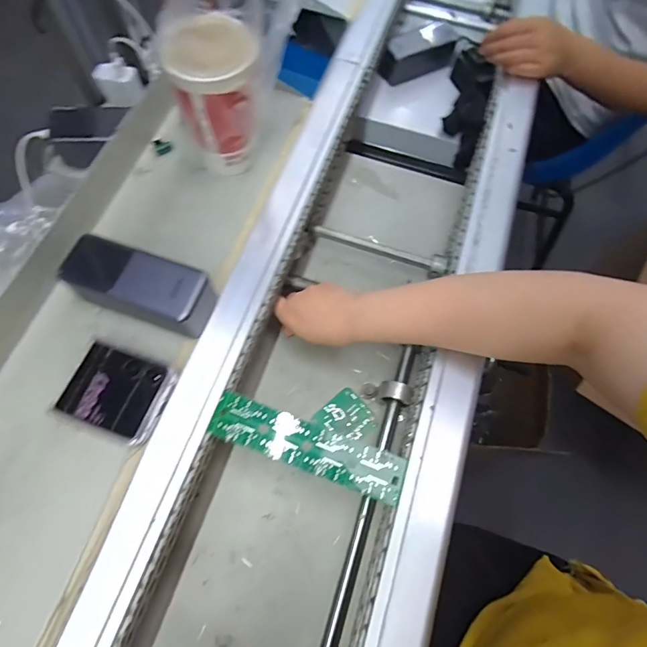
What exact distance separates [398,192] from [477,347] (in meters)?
0.32

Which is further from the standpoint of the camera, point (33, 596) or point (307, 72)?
point (307, 72)

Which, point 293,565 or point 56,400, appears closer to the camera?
point 56,400

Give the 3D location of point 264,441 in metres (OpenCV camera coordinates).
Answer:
(-0.055, 0.109, 0.385)

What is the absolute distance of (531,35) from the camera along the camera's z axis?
1.736 ft

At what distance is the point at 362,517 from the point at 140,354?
0.27 m

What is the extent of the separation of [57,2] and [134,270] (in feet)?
1.48

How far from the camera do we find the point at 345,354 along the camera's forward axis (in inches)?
20.56

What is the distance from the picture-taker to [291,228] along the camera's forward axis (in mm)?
472

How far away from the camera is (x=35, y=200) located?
21.71 inches

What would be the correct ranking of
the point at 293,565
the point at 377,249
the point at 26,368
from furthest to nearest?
1. the point at 377,249
2. the point at 293,565
3. the point at 26,368

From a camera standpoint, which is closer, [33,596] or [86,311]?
[33,596]

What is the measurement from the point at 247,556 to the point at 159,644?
0.11 meters

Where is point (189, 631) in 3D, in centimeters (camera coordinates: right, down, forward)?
(-13.4, 30.7, 41.4)

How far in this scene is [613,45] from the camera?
2.334 feet

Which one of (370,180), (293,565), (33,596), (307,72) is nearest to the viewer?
(33,596)

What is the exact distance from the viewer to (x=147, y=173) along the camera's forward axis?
1.576 feet

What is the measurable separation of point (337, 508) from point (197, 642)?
18.4cm

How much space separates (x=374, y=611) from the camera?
1.102 feet

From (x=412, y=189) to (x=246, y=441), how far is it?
428mm

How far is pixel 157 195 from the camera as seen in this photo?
469 millimetres

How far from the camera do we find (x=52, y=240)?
1.281 feet

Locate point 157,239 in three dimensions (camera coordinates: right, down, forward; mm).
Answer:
(-178, -90, 445)
